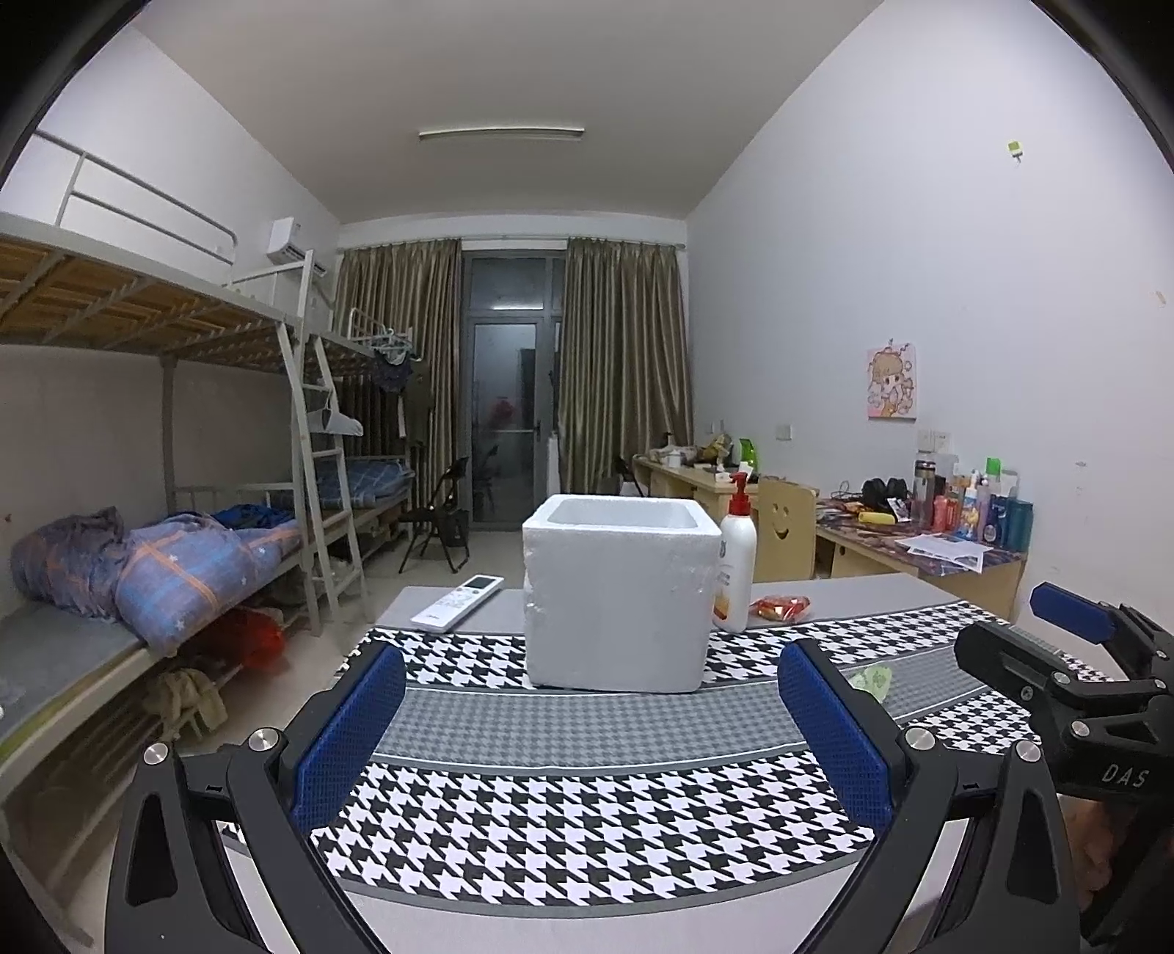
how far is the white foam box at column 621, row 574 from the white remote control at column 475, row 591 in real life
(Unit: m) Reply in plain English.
The 3D distance between the white remote control at column 475, row 591 and the white foam box at column 621, row 574 comes to 0.305 m.
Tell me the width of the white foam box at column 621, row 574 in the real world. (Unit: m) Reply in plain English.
The estimated width of the white foam box at column 621, row 574 is 0.167 m.
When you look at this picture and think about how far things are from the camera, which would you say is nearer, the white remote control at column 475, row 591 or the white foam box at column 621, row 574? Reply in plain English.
The white remote control at column 475, row 591 and the white foam box at column 621, row 574 differ in depth, and the closer of them is the white foam box.
